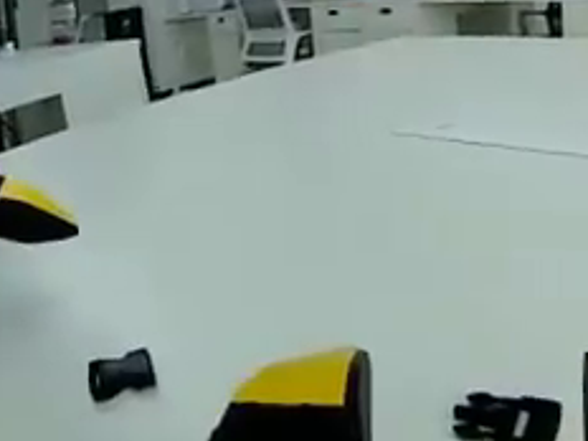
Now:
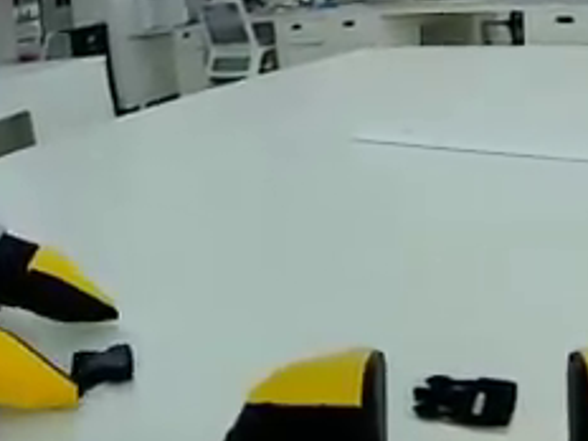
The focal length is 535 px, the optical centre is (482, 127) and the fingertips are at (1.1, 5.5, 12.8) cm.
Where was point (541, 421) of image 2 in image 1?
[574, 435]
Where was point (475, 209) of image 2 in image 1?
[510, 210]
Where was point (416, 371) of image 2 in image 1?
[453, 385]
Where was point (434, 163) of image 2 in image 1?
[464, 159]
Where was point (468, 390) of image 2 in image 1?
[510, 408]
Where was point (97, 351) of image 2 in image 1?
[115, 357]
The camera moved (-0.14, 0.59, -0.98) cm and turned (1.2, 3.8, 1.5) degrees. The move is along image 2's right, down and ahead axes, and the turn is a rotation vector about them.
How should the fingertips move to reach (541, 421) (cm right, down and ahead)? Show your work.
In image 1: (574, 435)
Lens distortion: too large to triangulate
Depth: about 14.4 cm
Right of the camera: about 1.8 cm
Down from the camera: about 8.9 cm
From the fingertips = (right, down, depth) - fingertips = (1.8, 8.9, 14.4) - (1.1, 5.5, 12.8) = (0.7, 3.4, 1.6) cm
Between the fingers? no
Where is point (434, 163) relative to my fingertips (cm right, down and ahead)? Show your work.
In image 1: (464, 159)
Lens distortion: small
Without the rotation = (464, 159) rotated by (-1.2, -3.8, -1.5) degrees = (429, 171)
Shift in y = 171 - 163 = 8 px, too small to triangulate
Depth: about 38.6 cm
Right of the camera = (x - centre x) * depth / focal length = (434 - 482) * 38.6 / 535 = -3.5 cm
Down from the camera = (y - centre y) * depth / focal length = (163 - 127) * 38.6 / 535 = 2.6 cm
From the fingertips = (right, down, depth) - fingertips = (-3.5, 2.6, 38.6) - (1.1, 5.5, 12.8) = (-4.6, -2.9, 25.8) cm
Between the fingers? no
